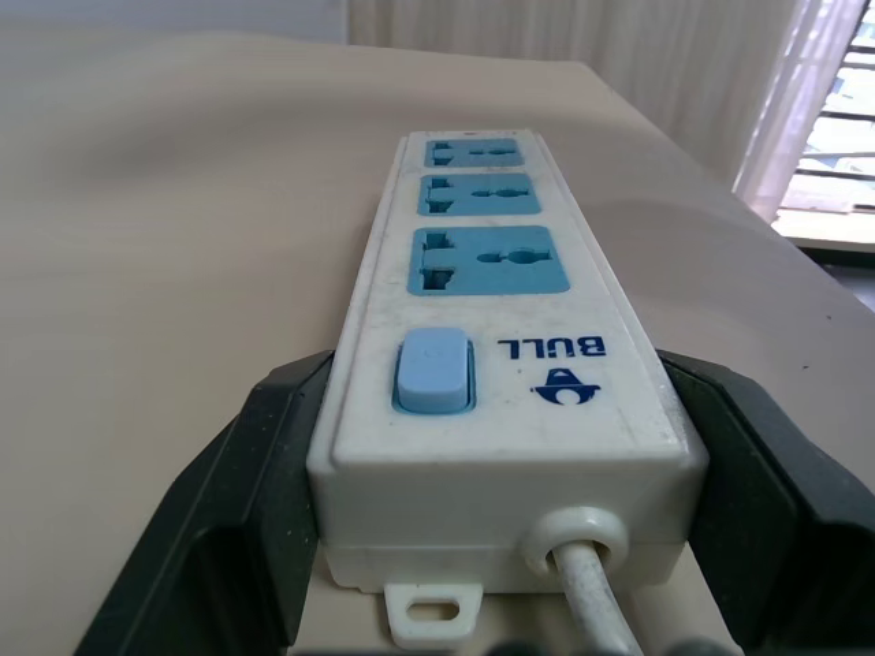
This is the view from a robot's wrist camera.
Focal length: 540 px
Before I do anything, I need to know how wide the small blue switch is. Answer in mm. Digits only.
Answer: 11
